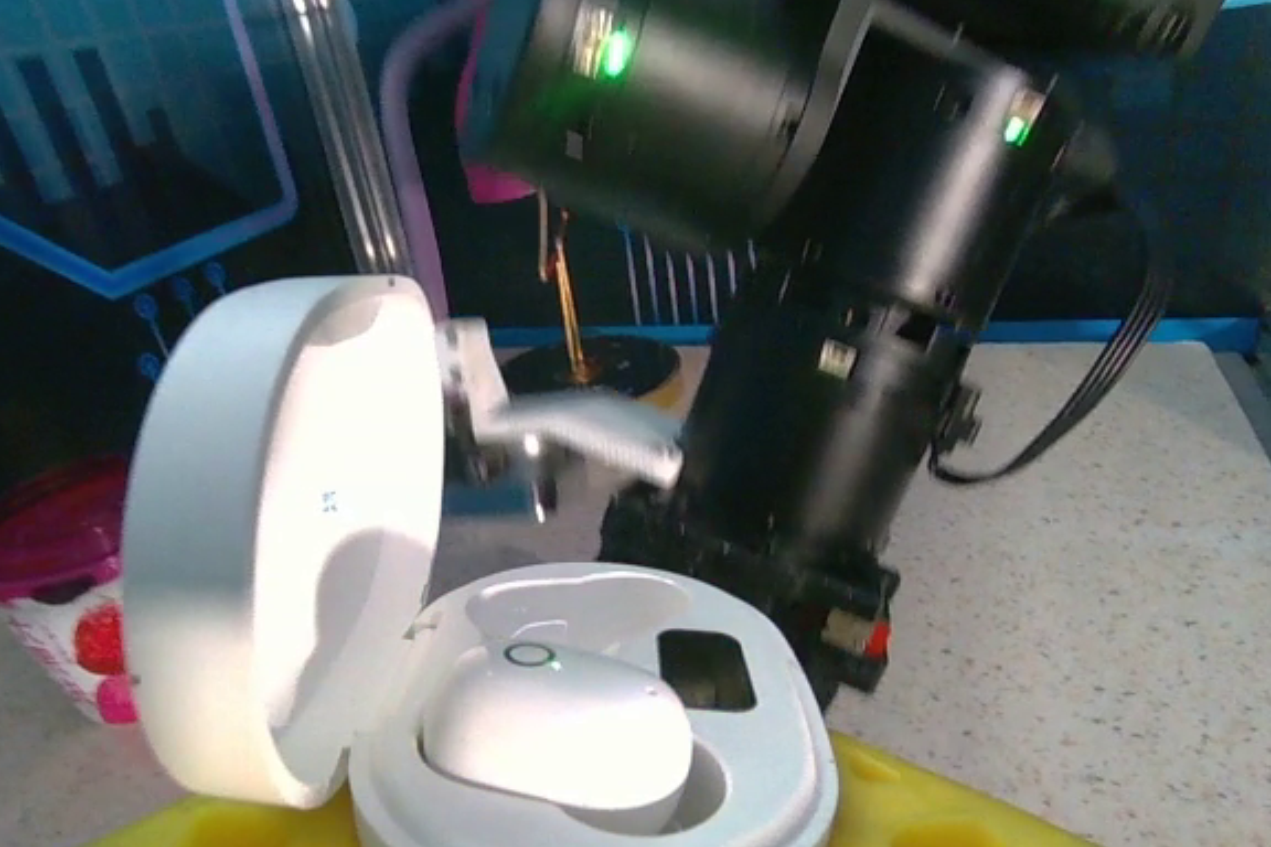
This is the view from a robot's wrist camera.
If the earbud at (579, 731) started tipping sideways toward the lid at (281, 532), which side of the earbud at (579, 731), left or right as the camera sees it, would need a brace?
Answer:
left
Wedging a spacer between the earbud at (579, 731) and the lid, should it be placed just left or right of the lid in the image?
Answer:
right
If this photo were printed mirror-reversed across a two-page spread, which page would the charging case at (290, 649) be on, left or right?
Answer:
right
